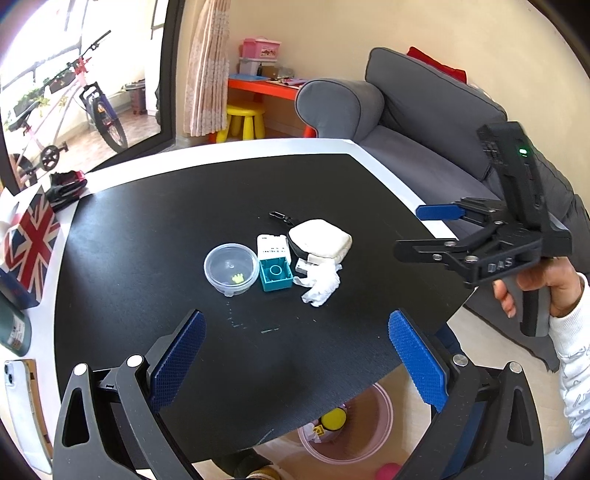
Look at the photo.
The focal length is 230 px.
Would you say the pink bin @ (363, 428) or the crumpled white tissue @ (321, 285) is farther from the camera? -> pink bin
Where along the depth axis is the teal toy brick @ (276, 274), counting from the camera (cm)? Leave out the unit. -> 24.2
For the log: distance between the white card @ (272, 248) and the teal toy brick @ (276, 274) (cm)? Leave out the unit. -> 5.0
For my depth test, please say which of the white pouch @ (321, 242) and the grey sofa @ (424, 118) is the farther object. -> grey sofa
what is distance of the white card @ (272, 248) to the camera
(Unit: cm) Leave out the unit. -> 28.2
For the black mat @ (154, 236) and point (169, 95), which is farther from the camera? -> point (169, 95)
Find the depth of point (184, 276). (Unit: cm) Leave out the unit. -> 24.1
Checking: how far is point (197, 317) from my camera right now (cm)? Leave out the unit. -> 10.0
